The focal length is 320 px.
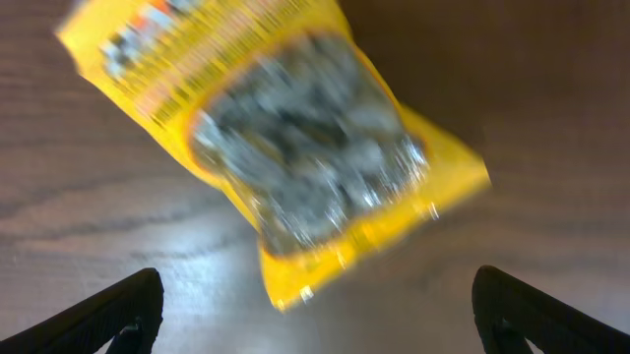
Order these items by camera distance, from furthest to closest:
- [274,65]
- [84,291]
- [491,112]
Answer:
[84,291]
[491,112]
[274,65]

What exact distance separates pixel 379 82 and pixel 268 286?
0.330 feet

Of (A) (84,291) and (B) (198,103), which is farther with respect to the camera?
(A) (84,291)

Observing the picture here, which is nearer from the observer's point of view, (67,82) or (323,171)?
(323,171)

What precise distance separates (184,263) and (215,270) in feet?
0.054

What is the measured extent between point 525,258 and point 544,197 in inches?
1.23

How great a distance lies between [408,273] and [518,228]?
57 mm

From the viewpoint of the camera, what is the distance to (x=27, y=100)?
0.156m

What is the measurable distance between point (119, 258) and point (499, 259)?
19.4 cm

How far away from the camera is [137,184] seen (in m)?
0.160

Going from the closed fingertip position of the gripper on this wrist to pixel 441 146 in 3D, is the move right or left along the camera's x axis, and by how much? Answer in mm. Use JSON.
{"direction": "right", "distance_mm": 51}

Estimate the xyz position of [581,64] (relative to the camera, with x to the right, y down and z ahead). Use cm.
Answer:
(11.7, -4.9, 13.8)

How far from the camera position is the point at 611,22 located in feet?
0.441

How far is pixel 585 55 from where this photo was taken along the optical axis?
0.137m

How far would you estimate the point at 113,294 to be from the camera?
76 mm

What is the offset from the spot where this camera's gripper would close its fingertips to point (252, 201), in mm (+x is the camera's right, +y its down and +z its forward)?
(-24, -25, 34)

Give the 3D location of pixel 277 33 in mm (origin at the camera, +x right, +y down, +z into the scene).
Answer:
(-13, -52, 117)

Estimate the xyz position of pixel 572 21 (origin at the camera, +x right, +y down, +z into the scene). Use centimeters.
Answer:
(11.1, -6.6, 13.5)

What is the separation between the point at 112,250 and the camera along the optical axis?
0.167 meters

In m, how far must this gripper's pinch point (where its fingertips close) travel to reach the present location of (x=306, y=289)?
0.052

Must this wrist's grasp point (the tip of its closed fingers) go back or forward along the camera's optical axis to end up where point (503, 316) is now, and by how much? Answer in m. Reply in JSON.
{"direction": "back", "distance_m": 0.017}

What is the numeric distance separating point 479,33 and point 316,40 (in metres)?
0.076

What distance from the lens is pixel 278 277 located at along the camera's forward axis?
0.143 meters

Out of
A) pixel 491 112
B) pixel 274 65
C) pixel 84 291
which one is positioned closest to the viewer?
pixel 274 65

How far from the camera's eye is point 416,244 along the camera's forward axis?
0.157 metres

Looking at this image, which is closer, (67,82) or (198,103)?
(198,103)

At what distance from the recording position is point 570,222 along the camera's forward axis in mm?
150
